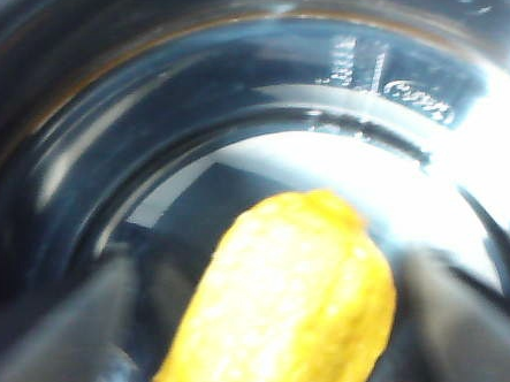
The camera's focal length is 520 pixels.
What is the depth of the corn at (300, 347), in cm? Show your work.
Physical size ≈ 3.7 cm
Opposite edges: (193, 295), (365, 379)
Apparent size = √((365 - 193)² + (379 - 295)²) = 191 px
Depth = focal length × physical size / apparent size = 520 × 3.7 / 191 = 10.1 cm
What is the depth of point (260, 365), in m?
0.091
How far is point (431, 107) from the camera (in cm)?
12.9
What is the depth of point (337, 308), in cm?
9.6
